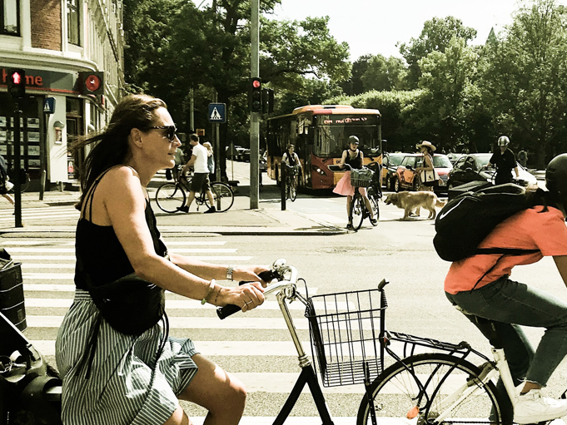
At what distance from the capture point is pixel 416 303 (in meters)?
7.68

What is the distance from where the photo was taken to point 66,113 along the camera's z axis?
25828mm

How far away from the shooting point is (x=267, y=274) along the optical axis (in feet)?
8.93

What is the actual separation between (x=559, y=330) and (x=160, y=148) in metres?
1.94

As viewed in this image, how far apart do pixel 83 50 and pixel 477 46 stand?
49.6 meters

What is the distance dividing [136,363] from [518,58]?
53.2 metres

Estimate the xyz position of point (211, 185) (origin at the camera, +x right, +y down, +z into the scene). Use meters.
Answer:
(-1.73, -0.64, 18.70)

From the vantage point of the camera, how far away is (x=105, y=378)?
237 centimetres

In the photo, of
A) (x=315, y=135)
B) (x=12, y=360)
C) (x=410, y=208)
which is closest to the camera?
(x=12, y=360)

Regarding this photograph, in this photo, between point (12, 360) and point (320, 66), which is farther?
point (320, 66)

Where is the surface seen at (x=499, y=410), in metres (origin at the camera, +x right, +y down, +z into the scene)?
(0.95, 0.88, 3.36)

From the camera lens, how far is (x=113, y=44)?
47.1 meters

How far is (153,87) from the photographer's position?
4678 cm

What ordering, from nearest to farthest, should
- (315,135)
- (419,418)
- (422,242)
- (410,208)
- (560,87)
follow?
(419,418), (422,242), (410,208), (315,135), (560,87)

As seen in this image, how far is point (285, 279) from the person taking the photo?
2.64m

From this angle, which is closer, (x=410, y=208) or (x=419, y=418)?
(x=419, y=418)

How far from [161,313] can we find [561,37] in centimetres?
5272

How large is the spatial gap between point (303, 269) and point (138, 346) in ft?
24.3

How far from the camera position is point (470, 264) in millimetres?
3355

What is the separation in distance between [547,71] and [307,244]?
43214mm

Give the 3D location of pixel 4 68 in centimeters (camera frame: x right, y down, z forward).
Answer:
(-833, -432, 2375)

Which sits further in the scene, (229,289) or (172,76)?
(172,76)

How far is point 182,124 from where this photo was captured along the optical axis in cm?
5317
